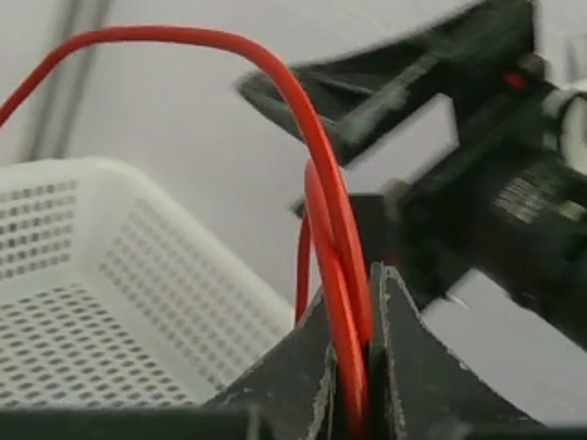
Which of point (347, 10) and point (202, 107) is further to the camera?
point (202, 107)

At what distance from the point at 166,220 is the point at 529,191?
1.333ft

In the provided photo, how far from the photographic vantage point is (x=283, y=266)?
61.9cm

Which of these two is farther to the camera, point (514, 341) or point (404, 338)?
point (514, 341)

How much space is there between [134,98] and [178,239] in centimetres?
12.4

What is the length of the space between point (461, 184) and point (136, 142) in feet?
1.36

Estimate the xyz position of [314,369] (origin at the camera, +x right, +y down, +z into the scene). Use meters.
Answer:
(0.003, 0.019, 0.093)

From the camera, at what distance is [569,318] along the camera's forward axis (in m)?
0.25

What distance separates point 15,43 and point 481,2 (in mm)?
404

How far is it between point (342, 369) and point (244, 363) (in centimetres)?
50.1

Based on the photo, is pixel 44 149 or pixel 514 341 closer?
pixel 514 341

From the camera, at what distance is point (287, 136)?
57.3cm

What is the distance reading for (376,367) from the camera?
3.69 inches

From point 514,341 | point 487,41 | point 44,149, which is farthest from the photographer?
point 44,149

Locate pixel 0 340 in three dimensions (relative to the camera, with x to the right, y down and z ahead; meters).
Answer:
(-0.220, 0.091, 0.572)

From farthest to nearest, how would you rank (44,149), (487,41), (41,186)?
(44,149), (41,186), (487,41)

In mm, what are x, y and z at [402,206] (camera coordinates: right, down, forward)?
(41, -5, 267)

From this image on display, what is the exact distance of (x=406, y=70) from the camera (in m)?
0.26

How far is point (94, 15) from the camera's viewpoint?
586 millimetres

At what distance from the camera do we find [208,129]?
1.968 ft

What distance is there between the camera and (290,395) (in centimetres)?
8.4

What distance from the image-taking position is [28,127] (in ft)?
2.07
